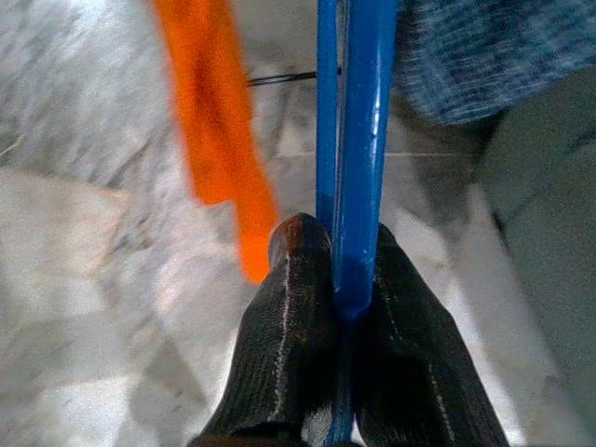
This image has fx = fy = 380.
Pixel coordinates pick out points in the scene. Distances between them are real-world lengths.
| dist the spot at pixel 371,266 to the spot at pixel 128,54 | 1138 millimetres |
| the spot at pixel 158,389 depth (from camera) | 680 millimetres |
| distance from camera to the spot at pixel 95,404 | 666 millimetres |
